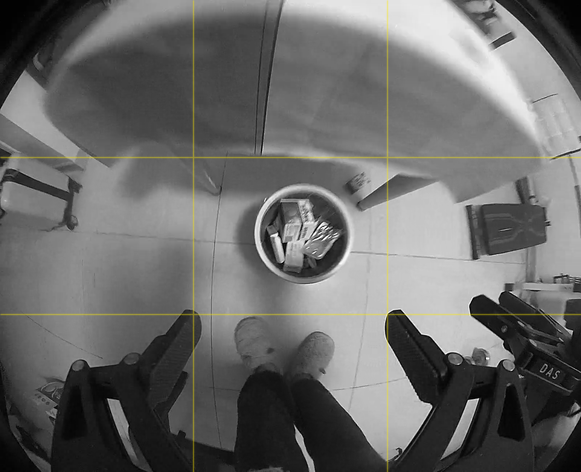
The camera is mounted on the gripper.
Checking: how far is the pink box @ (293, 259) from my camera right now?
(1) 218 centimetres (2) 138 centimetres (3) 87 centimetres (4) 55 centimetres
4
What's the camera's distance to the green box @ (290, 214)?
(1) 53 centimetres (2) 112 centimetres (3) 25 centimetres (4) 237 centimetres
1
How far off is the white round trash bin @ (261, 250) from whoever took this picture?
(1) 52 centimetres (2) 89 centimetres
1
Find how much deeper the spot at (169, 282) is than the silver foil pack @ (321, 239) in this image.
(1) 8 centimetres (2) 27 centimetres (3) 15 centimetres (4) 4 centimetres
3
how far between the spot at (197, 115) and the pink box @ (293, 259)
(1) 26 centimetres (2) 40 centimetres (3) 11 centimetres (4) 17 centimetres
2
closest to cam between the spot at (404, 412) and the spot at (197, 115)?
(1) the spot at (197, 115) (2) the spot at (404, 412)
1
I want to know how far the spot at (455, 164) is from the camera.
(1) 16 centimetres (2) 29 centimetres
2
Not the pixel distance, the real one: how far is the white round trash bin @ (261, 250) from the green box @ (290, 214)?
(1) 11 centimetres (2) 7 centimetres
1
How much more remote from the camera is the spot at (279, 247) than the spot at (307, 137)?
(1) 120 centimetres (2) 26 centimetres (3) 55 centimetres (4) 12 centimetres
2
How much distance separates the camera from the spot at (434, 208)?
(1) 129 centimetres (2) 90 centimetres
2
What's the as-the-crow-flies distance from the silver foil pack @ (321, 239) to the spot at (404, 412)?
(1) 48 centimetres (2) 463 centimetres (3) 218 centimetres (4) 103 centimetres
4
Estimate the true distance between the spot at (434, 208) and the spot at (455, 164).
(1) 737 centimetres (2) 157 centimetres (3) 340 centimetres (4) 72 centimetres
4
